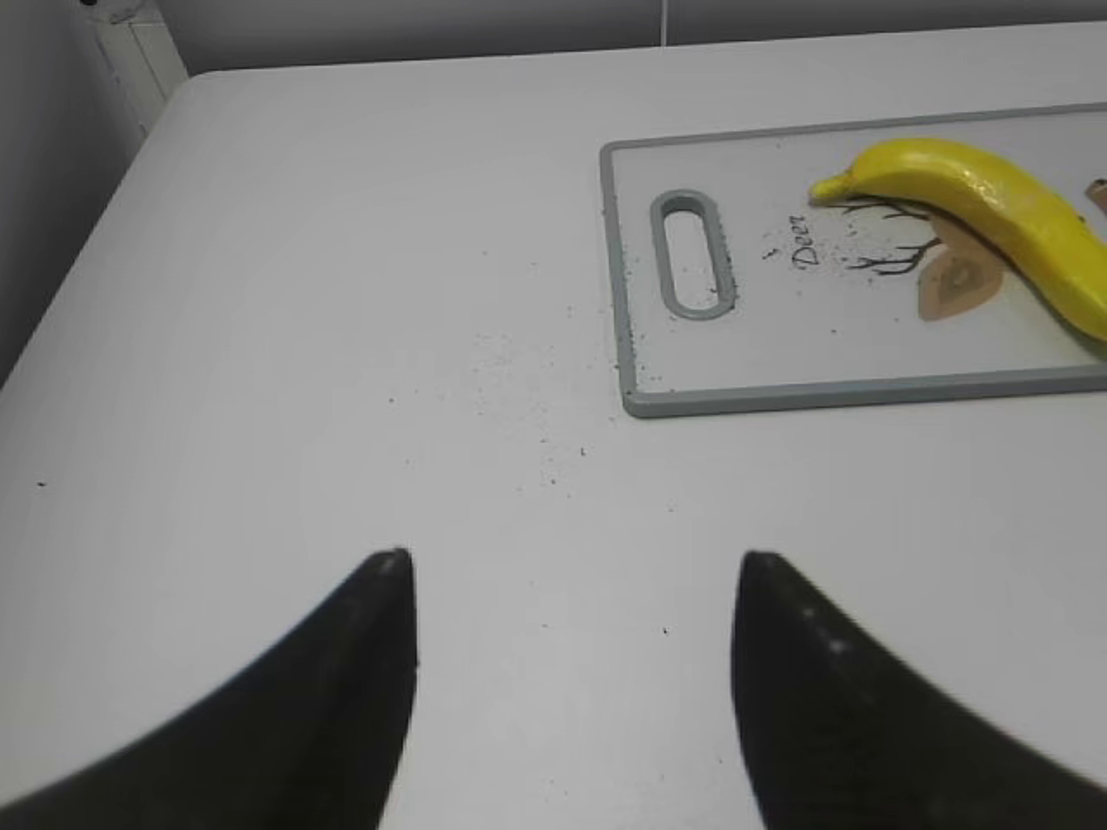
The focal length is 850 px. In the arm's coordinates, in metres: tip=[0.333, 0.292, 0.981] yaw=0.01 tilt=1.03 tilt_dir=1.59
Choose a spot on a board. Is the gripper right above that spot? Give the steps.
Board: at (777, 391)
Spot straight below the gripper: below the image
Offset right in the image ≈ 0.101 m
Offset up in the image ≈ 0.210 m
Image right, in the arm's axes = (cos(yaw), sin(yaw)) = (cos(0.01), sin(0.01)) = (1.000, 0.010)
Image up, in the arm's axes = (-sin(yaw), cos(yaw)) = (-0.010, 1.000)
Move = offset right · image right + offset up · image up = 0.101 · (1.000, 0.010) + 0.210 · (-0.010, 1.000) = (0.099, 0.211) m
New position = tip + move = (0.333, 0.292) + (0.099, 0.211) = (0.432, 0.503) m
Length of the move = √(0.099² + 0.211²) = 0.233 m
Lined up (within 0.02 m)? 0.233 ≥ 0.02, so no
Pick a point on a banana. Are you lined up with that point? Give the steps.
Banana: at (985, 197)
Spot straight below the gripper: below the image
Offset right in the image ≈ 0.224 m
Offset up in the image ≈ 0.323 m
Image right, in the arm's axes = (cos(yaw), sin(yaw)) = (cos(0.01), sin(0.01)) = (1.000, 0.010)
Image up, in the arm's axes = (-sin(yaw), cos(yaw)) = (-0.010, 1.000)
Move = offset right · image right + offset up · image up = 0.224 · (1.000, 0.010) + 0.323 · (-0.010, 1.000) = (0.221, 0.325) m
New position = tip + move = (0.333, 0.292) + (0.221, 0.325) = (0.554, 0.617) m
Length of the move = √(0.221² + 0.325²) = 0.393 m
Lined up (within 0.02 m)? 0.393 ≥ 0.02, so no
